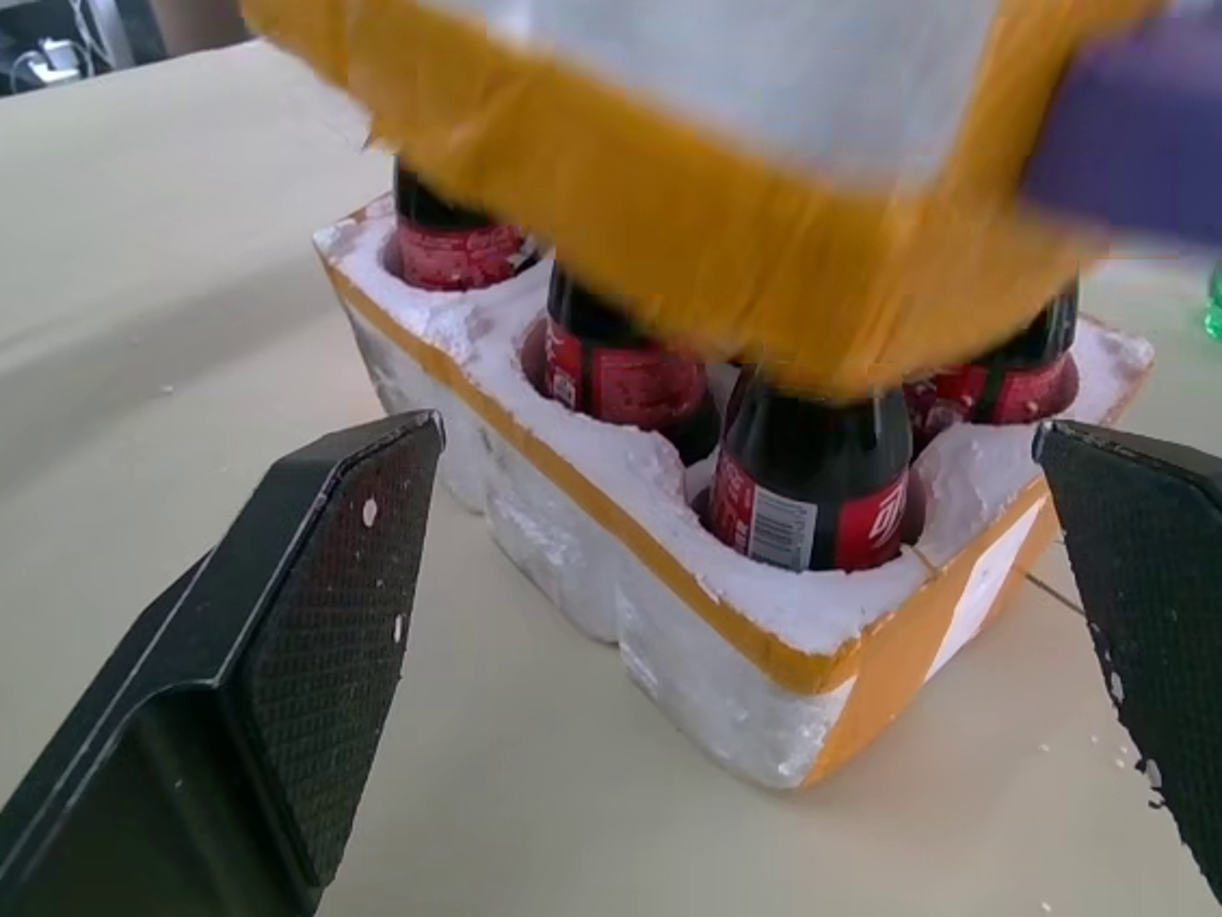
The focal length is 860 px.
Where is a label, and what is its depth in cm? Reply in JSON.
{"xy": [786, 533], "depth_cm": 20.4}
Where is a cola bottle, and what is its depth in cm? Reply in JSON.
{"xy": [809, 489], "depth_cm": 19.5}
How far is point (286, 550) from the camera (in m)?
0.067
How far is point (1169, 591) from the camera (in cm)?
7.6
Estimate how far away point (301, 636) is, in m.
0.066
